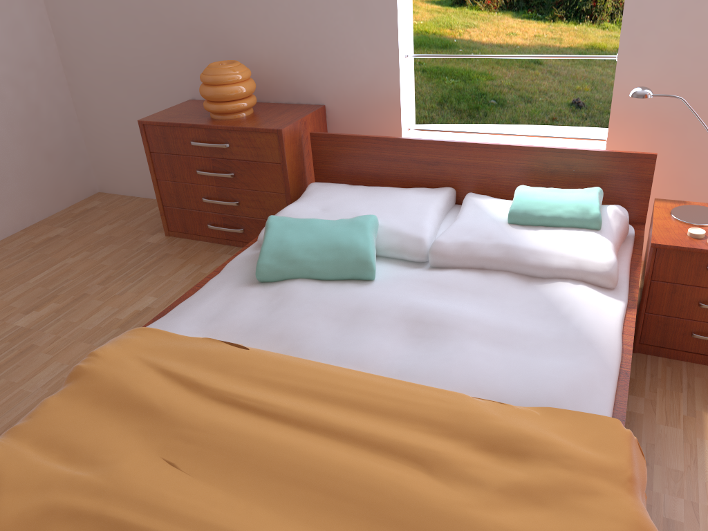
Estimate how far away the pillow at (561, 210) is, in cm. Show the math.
Endpoints: (510, 205), (601, 210)
Real size ~ 32.7 cm
Apparent size = sqrt((601 - 510)**2 + (210 - 205)**2) = 91 px
Focal length ~ 610 px
Distance = focal length * real size / apparent size = 610 * 32.7 / 91 = 219.2 cm
